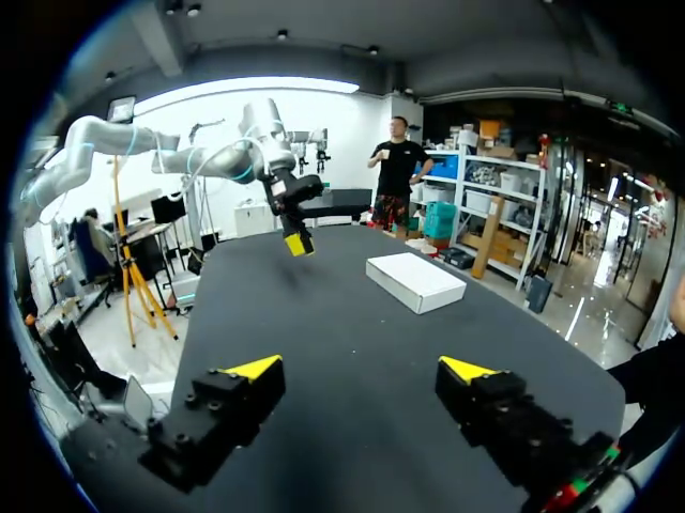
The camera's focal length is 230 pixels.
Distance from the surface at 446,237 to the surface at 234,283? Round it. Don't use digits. Two hundred eighty-nine centimetres.
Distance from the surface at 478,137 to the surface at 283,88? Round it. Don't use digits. Two hundred ninety centimetres.
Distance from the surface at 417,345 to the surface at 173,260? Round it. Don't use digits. Three hundred forty-five centimetres.
